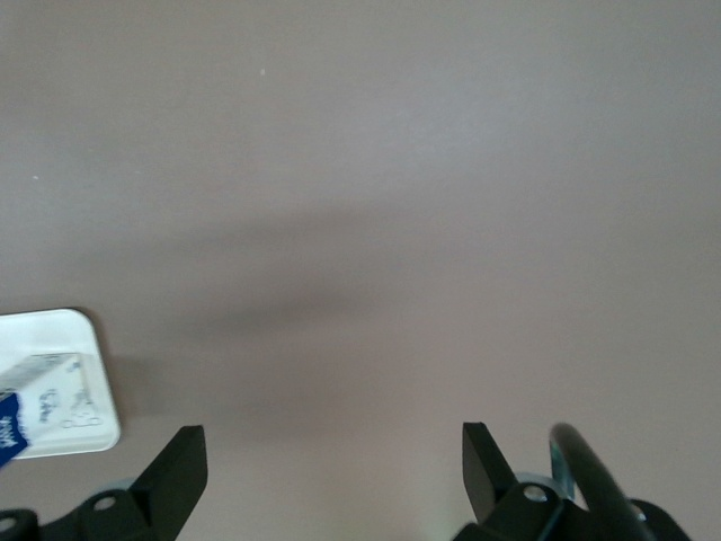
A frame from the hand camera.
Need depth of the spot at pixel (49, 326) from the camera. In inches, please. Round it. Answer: 24 in
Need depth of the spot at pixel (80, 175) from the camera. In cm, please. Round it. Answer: 56 cm
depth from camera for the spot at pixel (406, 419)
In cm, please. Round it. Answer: 63 cm
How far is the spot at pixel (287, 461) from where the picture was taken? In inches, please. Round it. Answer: 26 in
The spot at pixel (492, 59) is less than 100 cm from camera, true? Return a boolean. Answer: True
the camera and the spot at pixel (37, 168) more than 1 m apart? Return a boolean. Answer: False
